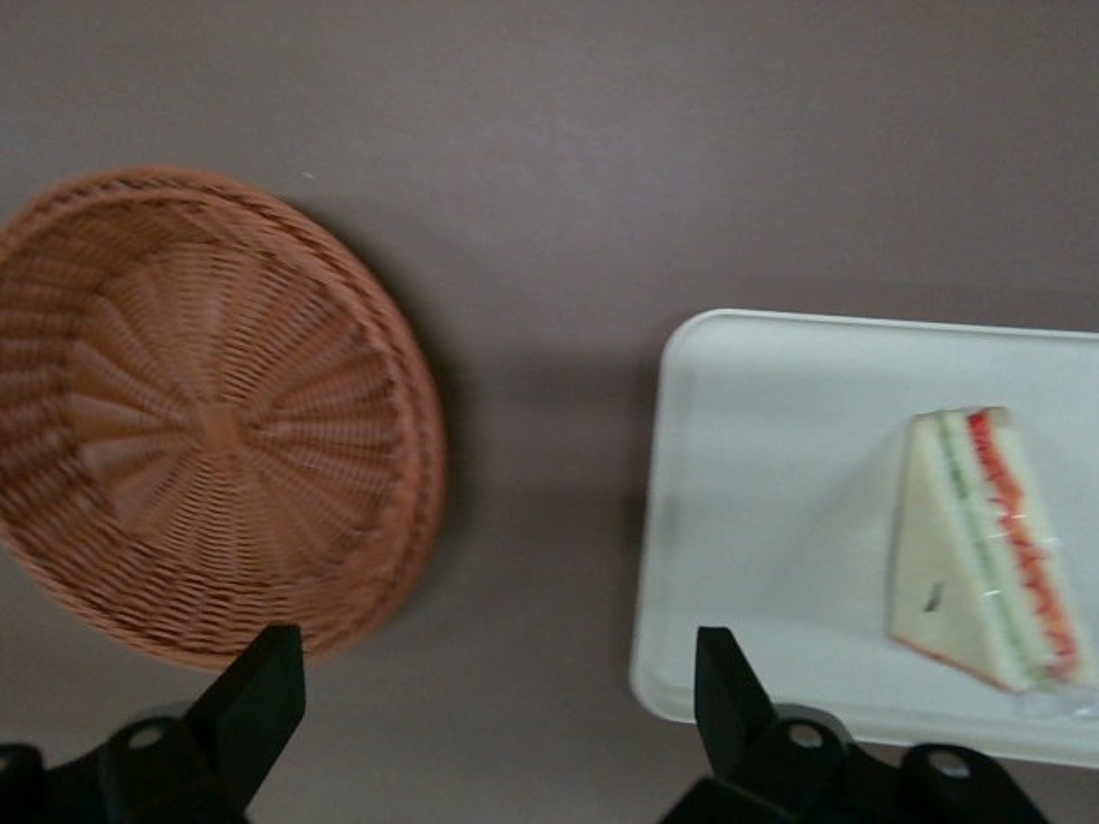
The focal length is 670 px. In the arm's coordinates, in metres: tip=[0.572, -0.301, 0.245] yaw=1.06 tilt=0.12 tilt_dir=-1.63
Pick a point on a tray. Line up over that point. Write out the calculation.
Tray: pixel (783, 411)
Going straight down, the gripper lands at: (576, 420)
Offset right in the picture ~ 0.121 m
Offset up in the picture ~ 0.008 m
Picture right, in the arm's axes = (cos(yaw), sin(yaw)) = (cos(1.06), sin(1.06)) = (0.489, 0.872)
Picture up, in the arm's axes = (-sin(yaw), cos(yaw)) = (-0.872, 0.489)
Move = offset right * picture right + offset up * picture up = 0.121 * (0.489, 0.872) + 0.008 * (-0.872, 0.489) = (0.052, 0.109) m
Target = tip + move = (0.572, -0.301) + (0.052, 0.109) = (0.624, -0.192) m
Distance to move = sqrt(0.052**2 + 0.109**2) = 0.121 m
Lined up already (within 0.02 m)? 0.121 >= 0.02, so no
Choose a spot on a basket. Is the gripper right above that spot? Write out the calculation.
Basket: pixel (224, 450)
Going straight down, the gripper lands at: (576, 420)
Offset right in the picture ~ -0.221 m
Offset up in the picture ~ -0.021 m
Picture right, in the arm's axes = (cos(yaw), sin(yaw)) = (cos(1.06), sin(1.06)) = (0.489, 0.872)
Picture up, in the arm's axes = (-sin(yaw), cos(yaw)) = (-0.872, 0.489)
Move = offset right * picture right + offset up * picture up = -0.221 * (0.489, 0.872) + (-0.021) * (-0.872, 0.489) = (-0.090, -0.203) m
Target = tip + move = (0.572, -0.301) + (-0.090, -0.203) = (0.482, -0.504) m
Distance to move = sqrt((-0.090)**2 + (-0.203)**2) = 0.222 m
Lined up (within 0.02 m)? 0.222 >= 0.02, so no
